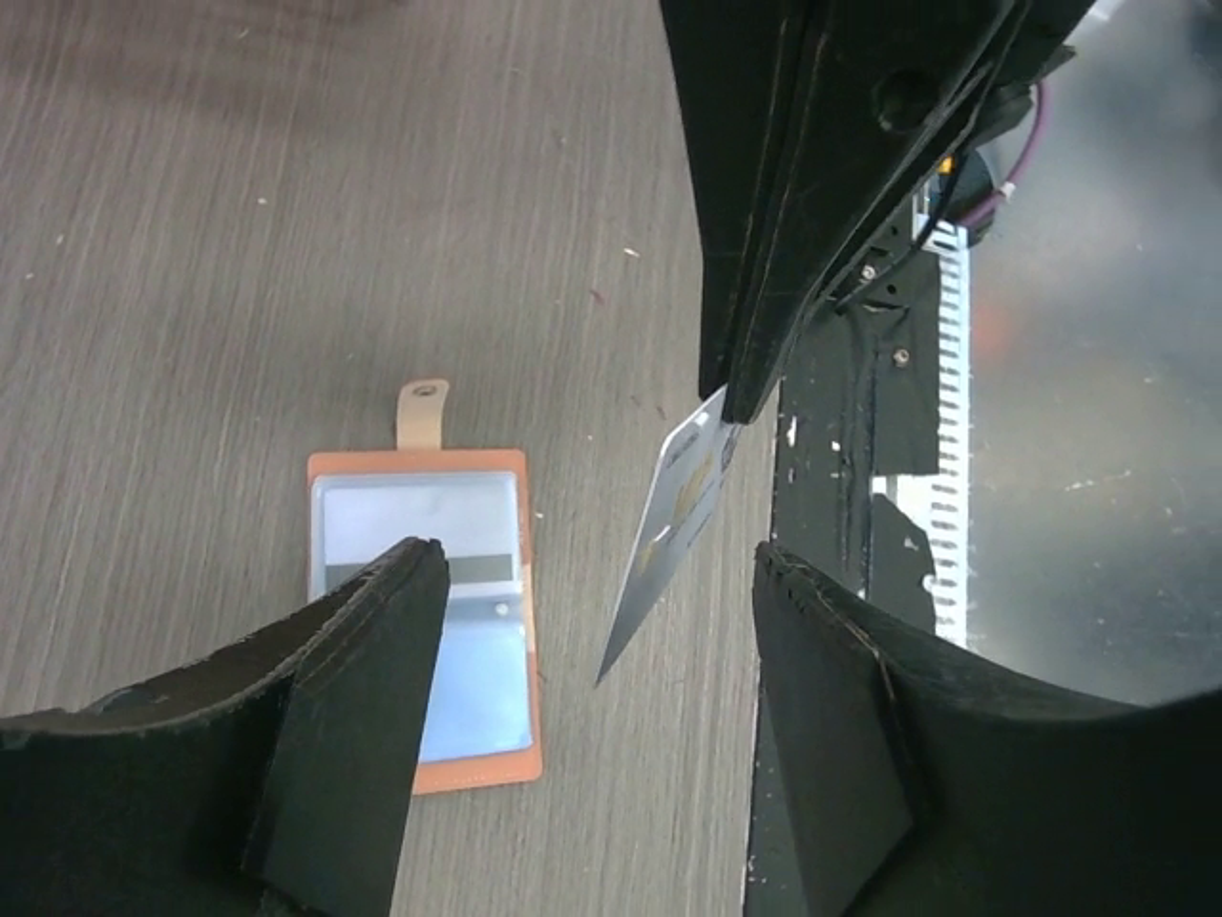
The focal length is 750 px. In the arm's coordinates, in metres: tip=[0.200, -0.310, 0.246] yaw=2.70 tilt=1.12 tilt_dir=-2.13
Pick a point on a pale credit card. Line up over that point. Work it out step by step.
Pale credit card: pixel (697, 449)
Spot straight below the gripper: (496, 601)
Gap right in the image ≈ 0.019 m
Gap up in the image ≈ 0.020 m
Image right, in the arm's axes = (cos(yaw), sin(yaw)) = (cos(2.70), sin(2.70)) = (-0.904, 0.427)
Image up, in the arm's axes = (-sin(yaw), cos(yaw)) = (-0.427, -0.904)
Move = gap right × image right + gap up × image up = 0.019 × (-0.904, 0.427) + 0.020 × (-0.427, -0.904) = (-0.026, -0.010) m
New position = tip + move = (0.200, -0.310) + (-0.026, -0.010) = (0.174, -0.320) m
Length of the move = √((-0.026)² + (-0.010)²) = 0.028 m
Already lined up (within 0.02 m)? 0.028 ≥ 0.02, so no
